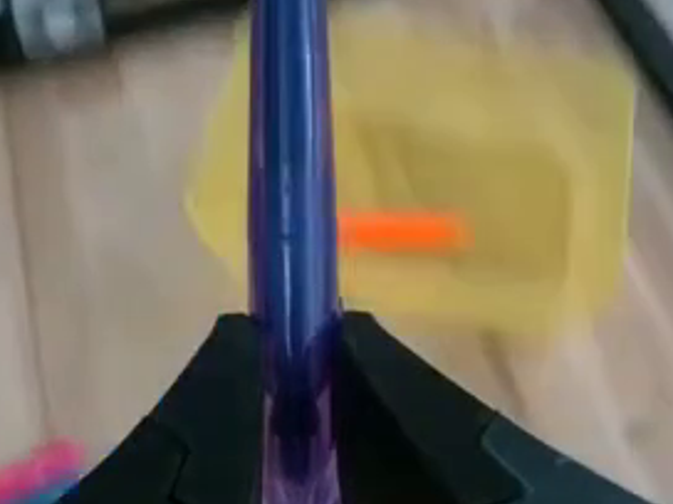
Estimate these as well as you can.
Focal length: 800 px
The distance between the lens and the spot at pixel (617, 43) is 47 cm.
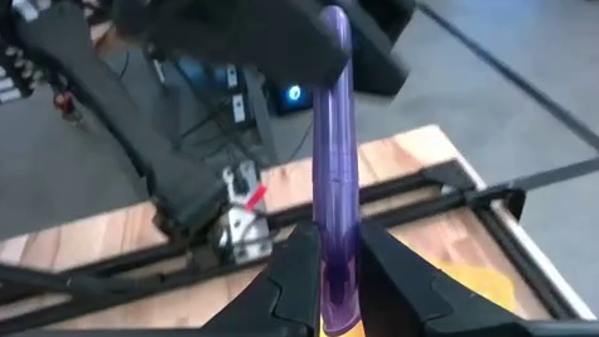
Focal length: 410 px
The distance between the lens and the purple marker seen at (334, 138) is 11 cm.
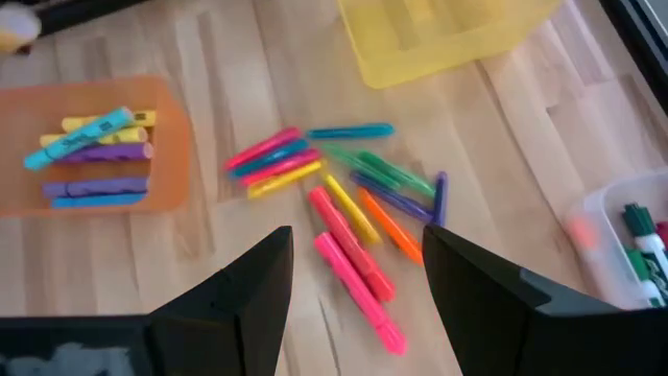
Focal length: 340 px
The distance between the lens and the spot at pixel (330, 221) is 32 cm.
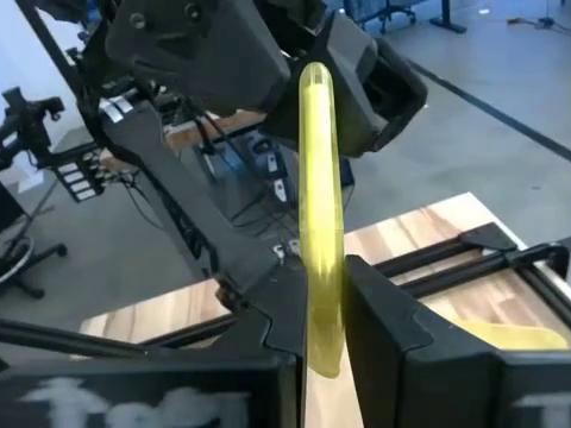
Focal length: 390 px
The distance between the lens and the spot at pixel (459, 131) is 246 cm.
